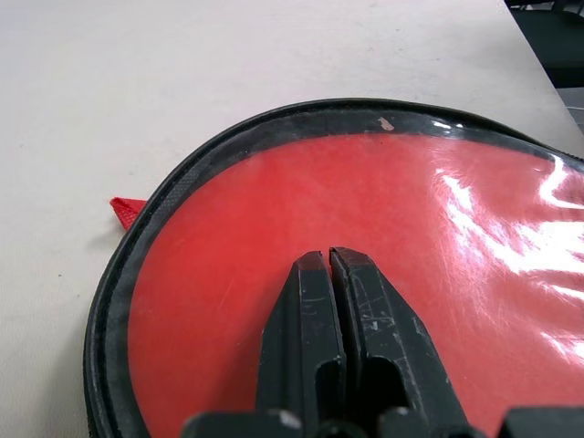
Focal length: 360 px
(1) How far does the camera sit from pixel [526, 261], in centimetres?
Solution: 11.2 centimetres, roughly.
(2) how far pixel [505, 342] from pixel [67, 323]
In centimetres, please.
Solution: Somewhere around 13.2 centimetres.
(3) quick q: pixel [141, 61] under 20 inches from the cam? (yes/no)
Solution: Yes
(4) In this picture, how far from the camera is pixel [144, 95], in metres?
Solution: It's roughly 0.216 metres from the lens.
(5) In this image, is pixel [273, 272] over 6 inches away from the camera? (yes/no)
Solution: No
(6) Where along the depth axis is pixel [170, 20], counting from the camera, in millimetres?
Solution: It's roughly 304 millimetres from the lens.
